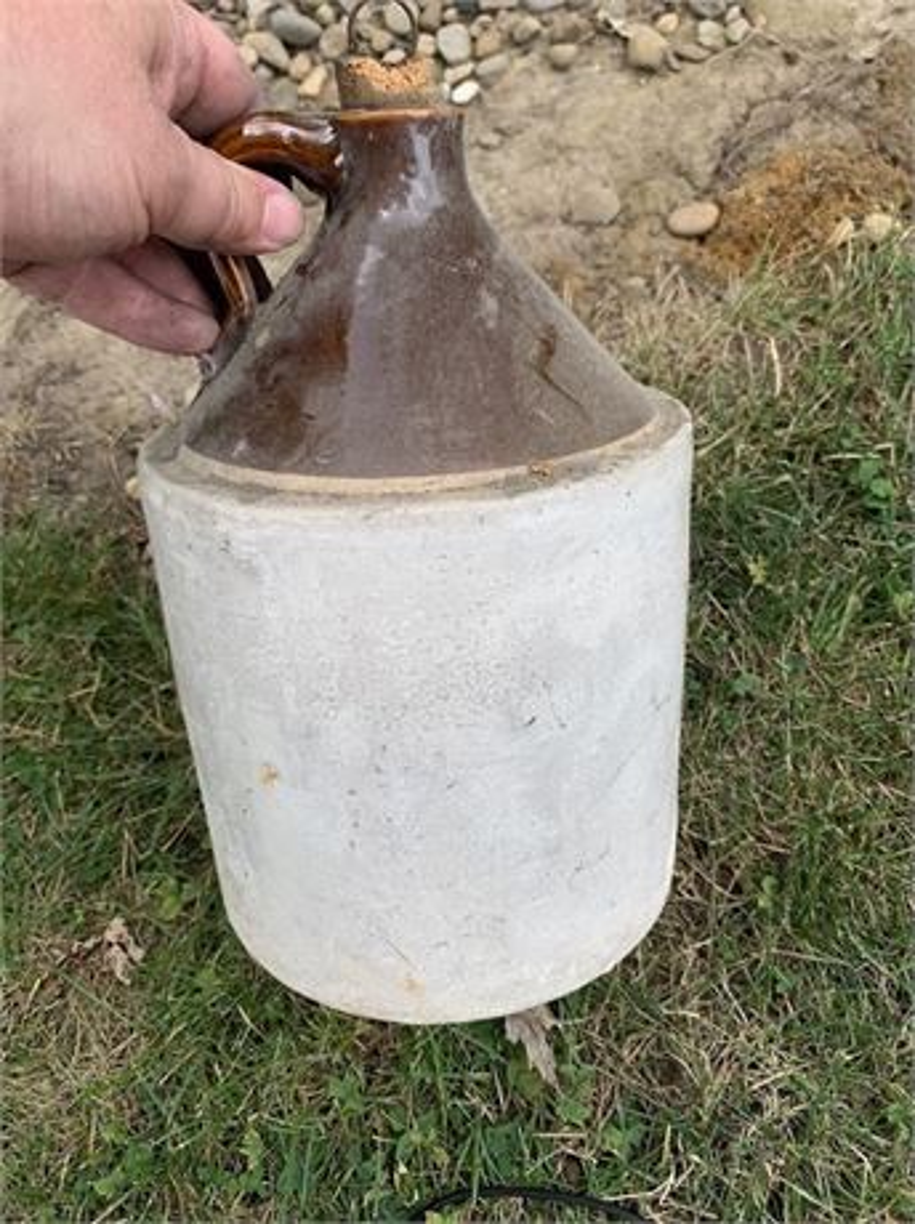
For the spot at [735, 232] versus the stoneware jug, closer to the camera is the stoneware jug.
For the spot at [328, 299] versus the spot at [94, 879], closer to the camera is the spot at [328, 299].
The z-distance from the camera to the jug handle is 643 mm.
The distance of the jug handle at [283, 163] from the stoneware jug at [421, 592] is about 146 mm.
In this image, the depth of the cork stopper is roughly 615 mm.
